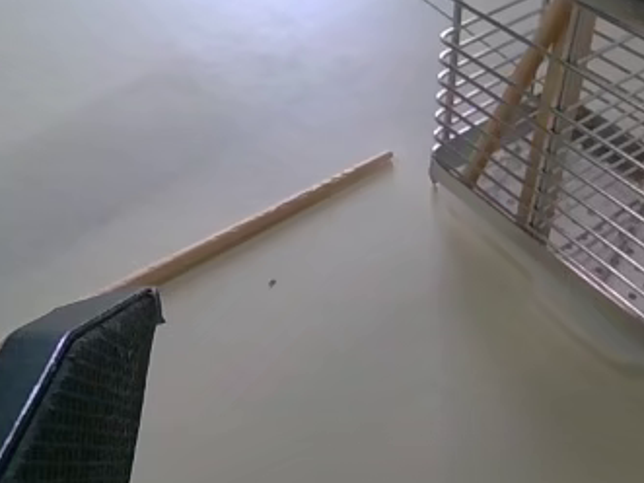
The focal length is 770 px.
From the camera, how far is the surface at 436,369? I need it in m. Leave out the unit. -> 0.302
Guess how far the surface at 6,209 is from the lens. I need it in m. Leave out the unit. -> 0.371
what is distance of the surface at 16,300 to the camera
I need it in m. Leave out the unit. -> 0.331
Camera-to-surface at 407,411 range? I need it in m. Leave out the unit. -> 0.288
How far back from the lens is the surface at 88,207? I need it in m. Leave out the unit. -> 0.371
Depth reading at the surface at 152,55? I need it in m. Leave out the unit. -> 0.463
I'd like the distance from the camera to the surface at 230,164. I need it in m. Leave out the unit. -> 0.392
